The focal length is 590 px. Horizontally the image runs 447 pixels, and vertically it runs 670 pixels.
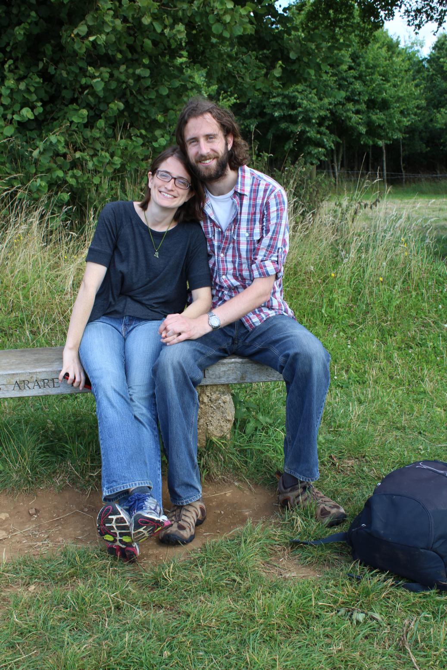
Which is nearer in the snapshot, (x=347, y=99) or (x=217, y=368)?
(x=217, y=368)

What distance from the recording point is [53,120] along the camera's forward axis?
5652 mm

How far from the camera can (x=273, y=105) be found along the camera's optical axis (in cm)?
2566

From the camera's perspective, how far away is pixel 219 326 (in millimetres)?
2742

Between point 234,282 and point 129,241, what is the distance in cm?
55

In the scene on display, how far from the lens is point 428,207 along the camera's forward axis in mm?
13969

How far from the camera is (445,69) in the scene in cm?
2975

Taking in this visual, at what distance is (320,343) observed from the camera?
2641 mm

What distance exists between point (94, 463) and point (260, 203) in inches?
61.2

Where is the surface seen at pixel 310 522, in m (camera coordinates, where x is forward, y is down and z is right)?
(2.58, 0.82, 0.38)

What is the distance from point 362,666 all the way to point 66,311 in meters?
3.33

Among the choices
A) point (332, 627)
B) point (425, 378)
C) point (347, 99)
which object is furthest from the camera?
point (347, 99)

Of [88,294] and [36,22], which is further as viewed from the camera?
[36,22]

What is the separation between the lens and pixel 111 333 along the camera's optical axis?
109 inches

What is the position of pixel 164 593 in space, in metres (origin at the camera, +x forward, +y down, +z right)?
(2.16, 0.95, -0.21)

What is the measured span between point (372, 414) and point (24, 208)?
340cm

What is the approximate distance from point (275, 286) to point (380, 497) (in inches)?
46.5

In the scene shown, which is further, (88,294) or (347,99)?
(347,99)

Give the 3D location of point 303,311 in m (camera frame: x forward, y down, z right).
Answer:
(4.86, -0.19, 0.66)

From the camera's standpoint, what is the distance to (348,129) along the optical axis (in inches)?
1168

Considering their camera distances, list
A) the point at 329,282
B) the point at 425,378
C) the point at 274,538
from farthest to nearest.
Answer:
the point at 329,282
the point at 425,378
the point at 274,538

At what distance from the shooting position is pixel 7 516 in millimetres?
2730

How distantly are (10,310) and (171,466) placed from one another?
2.47 m
